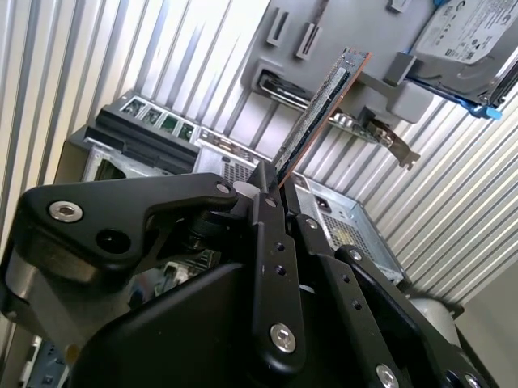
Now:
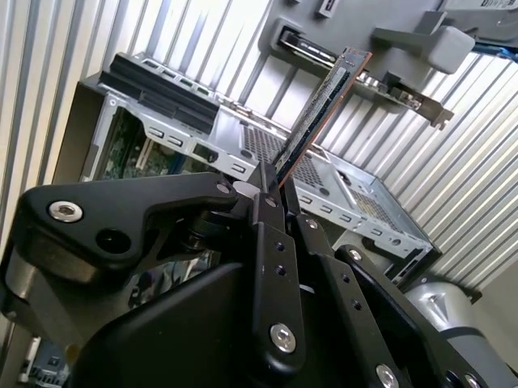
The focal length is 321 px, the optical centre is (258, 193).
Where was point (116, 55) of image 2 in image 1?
[102, 109]
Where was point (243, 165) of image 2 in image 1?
hidden
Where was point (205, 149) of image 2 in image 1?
hidden
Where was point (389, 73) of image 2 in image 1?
[366, 108]
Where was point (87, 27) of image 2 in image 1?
[78, 68]
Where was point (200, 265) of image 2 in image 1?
hidden
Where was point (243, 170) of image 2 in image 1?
hidden
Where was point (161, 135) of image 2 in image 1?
hidden
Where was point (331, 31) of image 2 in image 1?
[310, 70]
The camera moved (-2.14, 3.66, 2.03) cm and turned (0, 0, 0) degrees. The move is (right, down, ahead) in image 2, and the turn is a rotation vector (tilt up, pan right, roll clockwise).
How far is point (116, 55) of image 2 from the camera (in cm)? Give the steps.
In image 1: (102, 109)
Lens distortion: small
Without the rotation = (102, 109) rotated by (0, 0, 0) degrees = (102, 109)
Disparity in y = 109 − 55 = 54 px
Pixels from centre = 109 − 193 = -84 px
Depth = (focal length × move down − pixels from centre × move ahead) ÷ disparity = (321 × 3.66 − (-84) × 2.03) ÷ 54 = (1174.86 − (-170.52)) ÷ 54 = 1345.38 ÷ 54 = 24.9 cm
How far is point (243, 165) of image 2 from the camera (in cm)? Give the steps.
In image 1: hidden, so can't triangulate
Estimated depth ≈ 25.8 cm
